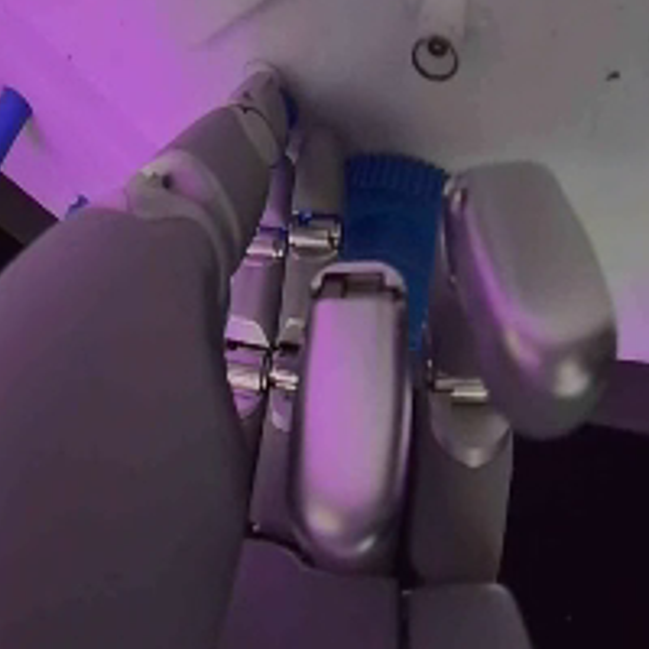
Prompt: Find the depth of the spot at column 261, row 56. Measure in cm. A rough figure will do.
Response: 11

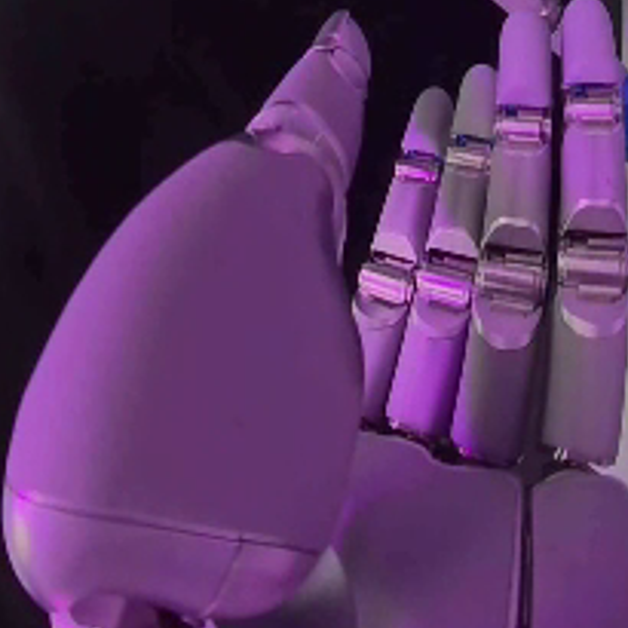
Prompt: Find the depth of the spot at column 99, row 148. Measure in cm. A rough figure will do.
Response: 63

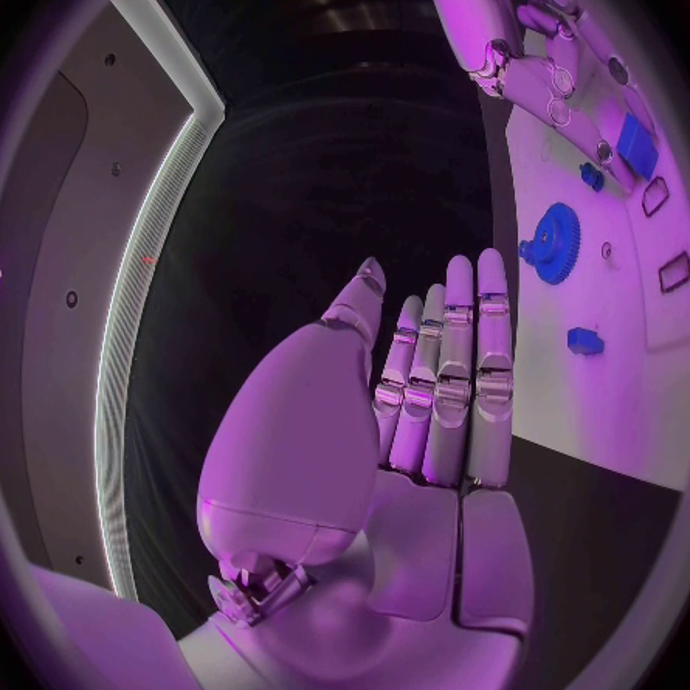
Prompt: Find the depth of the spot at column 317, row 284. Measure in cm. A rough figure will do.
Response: 60

